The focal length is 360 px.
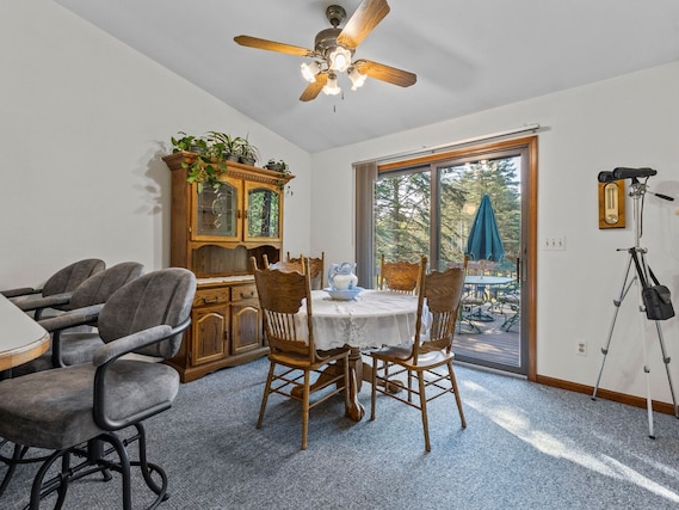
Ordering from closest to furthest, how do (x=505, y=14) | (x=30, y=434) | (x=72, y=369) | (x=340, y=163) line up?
(x=30, y=434) → (x=72, y=369) → (x=505, y=14) → (x=340, y=163)

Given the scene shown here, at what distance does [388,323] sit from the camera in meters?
2.05

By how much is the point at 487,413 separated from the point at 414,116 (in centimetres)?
259

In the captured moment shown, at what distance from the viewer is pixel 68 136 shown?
283 centimetres

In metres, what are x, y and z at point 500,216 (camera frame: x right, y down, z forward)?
(1.44, -0.34, 3.21)

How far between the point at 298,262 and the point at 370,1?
202cm

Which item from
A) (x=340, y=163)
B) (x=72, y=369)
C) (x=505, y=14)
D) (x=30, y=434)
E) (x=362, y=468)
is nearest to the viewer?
(x=30, y=434)

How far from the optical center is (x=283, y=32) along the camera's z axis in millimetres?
2627

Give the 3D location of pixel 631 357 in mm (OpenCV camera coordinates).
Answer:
(2030, 713, 2481)

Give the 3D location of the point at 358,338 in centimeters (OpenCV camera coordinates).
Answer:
(11, 47, 203)

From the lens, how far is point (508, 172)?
124 inches

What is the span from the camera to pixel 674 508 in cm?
151

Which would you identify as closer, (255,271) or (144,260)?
(255,271)

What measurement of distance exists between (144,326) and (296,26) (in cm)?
219

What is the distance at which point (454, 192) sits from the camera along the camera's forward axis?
3519 millimetres

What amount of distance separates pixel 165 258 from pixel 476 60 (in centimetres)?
306

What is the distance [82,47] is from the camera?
9.50ft

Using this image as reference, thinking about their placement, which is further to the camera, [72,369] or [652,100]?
[652,100]

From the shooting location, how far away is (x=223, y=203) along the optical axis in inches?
135

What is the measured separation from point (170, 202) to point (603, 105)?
11.8 feet

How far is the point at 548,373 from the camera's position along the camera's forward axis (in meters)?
2.84

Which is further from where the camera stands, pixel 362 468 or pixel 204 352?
pixel 204 352

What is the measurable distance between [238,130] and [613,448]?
400cm
